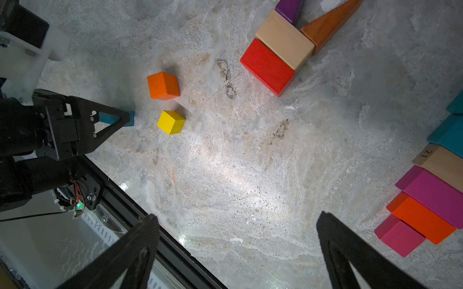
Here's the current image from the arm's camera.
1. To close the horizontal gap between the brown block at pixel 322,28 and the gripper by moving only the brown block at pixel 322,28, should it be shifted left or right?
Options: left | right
left
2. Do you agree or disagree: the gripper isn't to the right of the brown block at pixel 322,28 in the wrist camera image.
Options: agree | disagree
agree
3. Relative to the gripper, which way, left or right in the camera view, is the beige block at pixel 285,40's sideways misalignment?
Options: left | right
right
